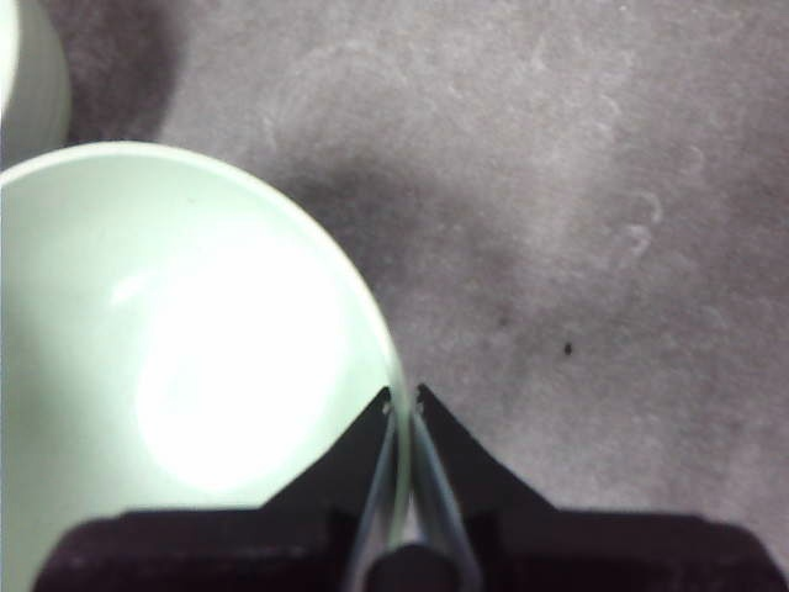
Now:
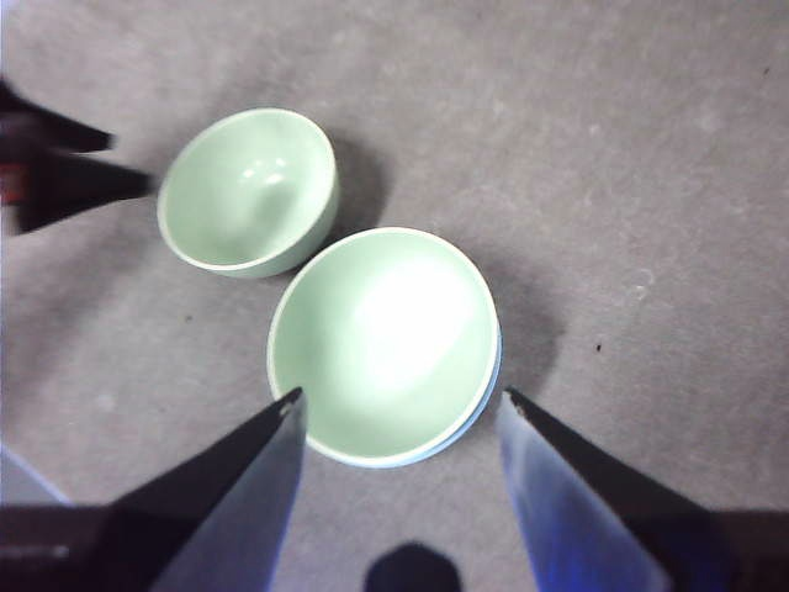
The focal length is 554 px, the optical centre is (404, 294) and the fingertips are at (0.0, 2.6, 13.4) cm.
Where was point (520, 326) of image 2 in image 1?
[430, 315]
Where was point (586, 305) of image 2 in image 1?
[543, 268]
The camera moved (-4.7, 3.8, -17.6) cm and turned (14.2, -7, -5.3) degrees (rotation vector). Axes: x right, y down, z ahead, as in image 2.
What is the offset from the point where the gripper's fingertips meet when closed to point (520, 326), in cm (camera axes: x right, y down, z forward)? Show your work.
Match in image 1: (430, 315)
Lens distortion: small
Without the rotation = (430, 315) rotated by (-14.2, 7, 5.3) degrees = (493, 464)
Parallax in y = 464 - 326 = 138 px
Pixels from centre = 464 - 294 = 170 px
Depth = (focal length * move down - pixels from centre * move ahead) / parallax = (554 * 3.8 - 170 * (-17.6)) / 138 = (2105.2 - (-2992)) / 138 = 5097.2 / 138 = 36.9 cm
Right of the camera = (x - centre x) * depth / focal length = (520 - 404) * 36.9 / 554 = 7.7 cm
Down from the camera = (y - centre y) * depth / focal length = (326 - 294) * 36.9 / 554 = 2.1 cm
Offset = (right, down, depth) - fingertips = (7.7, 2.1, 36.9) - (0.0, 2.6, 13.4) = (7.7, -0.5, 23.5) cm
Between the fingers? no
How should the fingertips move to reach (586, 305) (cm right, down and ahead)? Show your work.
Match in image 1: (543, 268)
Lens distortion: small
Without the rotation = (543, 268) rotated by (-14.2, 7, 5.3) degrees = (617, 426)
Parallax in y = 426 - 305 = 121 px
Pixels from centre = 426 - 294 = 132 px
Depth = (focal length * move down - pixels from centre * move ahead) / parallax = (554 * 3.8 - 132 * (-17.6)) / 121 = (2105.2 - (-2323.2)) / 121 = 4428.4 / 121 = 36.6 cm
Right of the camera = (x - centre x) * depth / focal length = (586 - 404) * 36.6 / 554 = 12.0 cm
Down from the camera = (y - centre y) * depth / focal length = (305 - 294) * 36.6 / 554 = 0.7 cm
Offset = (right, down, depth) - fingertips = (12.0, 0.7, 36.6) - (0.0, 2.6, 13.4) = (12.0, -1.9, 23.2) cm
Between the fingers? no
